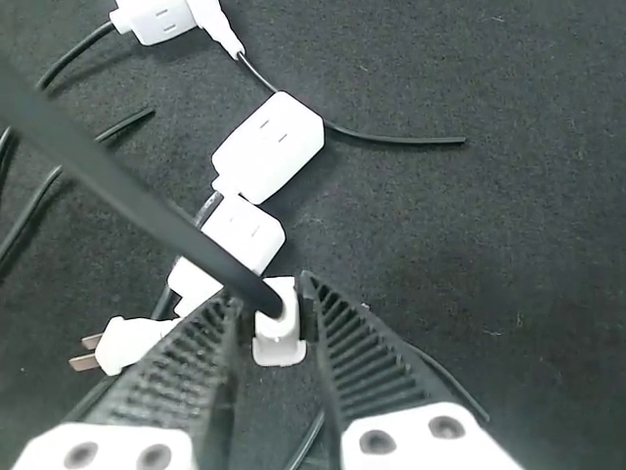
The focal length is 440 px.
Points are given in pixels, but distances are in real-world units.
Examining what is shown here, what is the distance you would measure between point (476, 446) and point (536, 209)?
0.492ft

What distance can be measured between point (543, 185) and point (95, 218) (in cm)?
21.1

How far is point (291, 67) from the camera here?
23.6cm

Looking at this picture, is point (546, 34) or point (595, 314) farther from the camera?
point (546, 34)

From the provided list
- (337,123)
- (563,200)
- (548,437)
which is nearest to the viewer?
(548,437)

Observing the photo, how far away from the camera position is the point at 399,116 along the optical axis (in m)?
0.22

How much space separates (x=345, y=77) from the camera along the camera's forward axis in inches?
9.06

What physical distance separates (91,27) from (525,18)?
24.1 centimetres

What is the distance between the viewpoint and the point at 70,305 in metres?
0.20

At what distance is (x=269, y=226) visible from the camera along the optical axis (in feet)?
0.61

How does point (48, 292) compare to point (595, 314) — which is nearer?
point (595, 314)

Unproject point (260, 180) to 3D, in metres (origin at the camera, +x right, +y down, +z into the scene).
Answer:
(-0.021, -0.022, 0.200)

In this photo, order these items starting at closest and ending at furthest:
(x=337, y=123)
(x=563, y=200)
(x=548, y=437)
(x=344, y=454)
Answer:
(x=344, y=454), (x=548, y=437), (x=563, y=200), (x=337, y=123)

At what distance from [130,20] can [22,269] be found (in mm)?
137

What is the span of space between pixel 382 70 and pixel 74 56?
0.17 m

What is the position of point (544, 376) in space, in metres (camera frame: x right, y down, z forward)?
(0.093, 0.058, 0.176)

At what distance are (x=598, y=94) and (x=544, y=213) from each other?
69 millimetres

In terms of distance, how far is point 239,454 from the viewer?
17.8cm

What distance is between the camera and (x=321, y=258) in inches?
7.89

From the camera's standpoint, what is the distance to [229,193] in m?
0.20

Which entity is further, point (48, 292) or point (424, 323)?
point (48, 292)

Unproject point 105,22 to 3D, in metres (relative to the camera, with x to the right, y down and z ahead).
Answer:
(-0.118, -0.120, 0.260)

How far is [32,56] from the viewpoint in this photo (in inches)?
10.12
